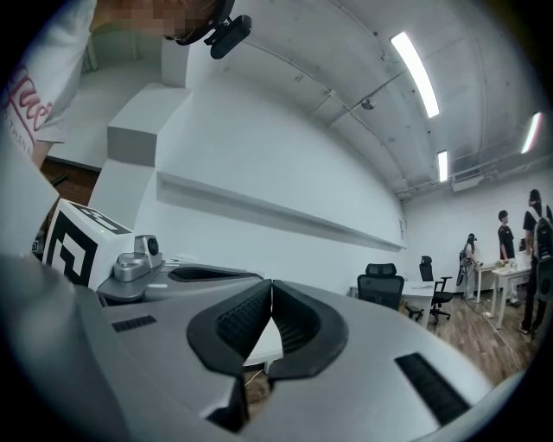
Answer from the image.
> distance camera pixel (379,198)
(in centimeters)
218.9
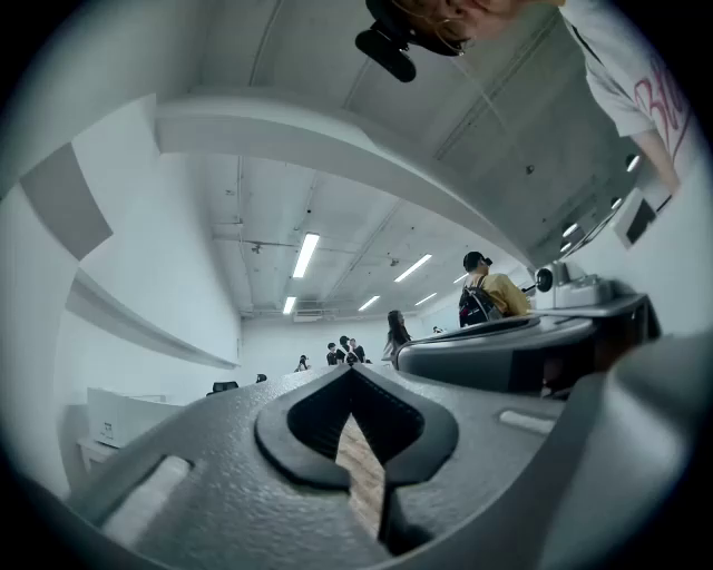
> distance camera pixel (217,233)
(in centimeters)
204.3
